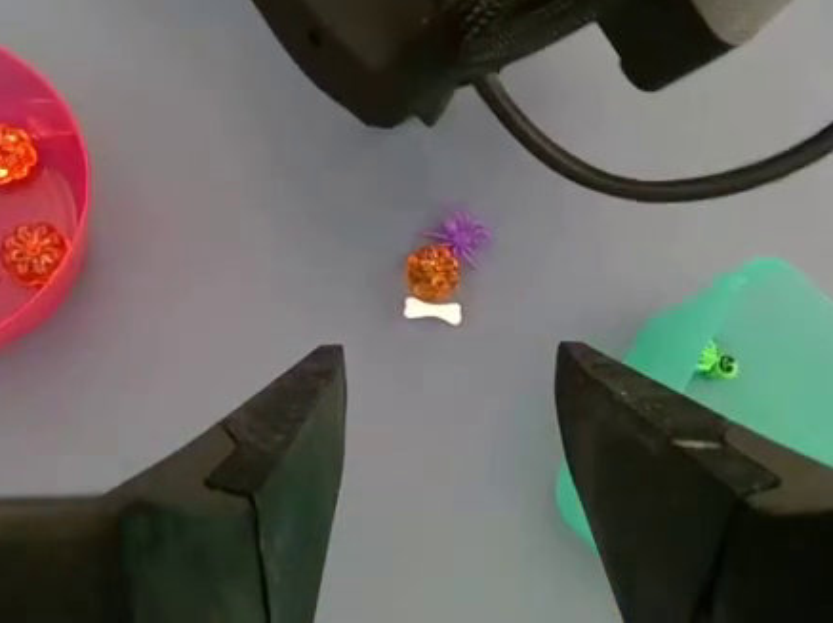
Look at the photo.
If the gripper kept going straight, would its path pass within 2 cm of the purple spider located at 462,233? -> no
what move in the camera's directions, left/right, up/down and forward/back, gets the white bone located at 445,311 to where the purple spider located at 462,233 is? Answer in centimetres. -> right by 0.9 cm, up by 3.5 cm, forward by 1.6 cm
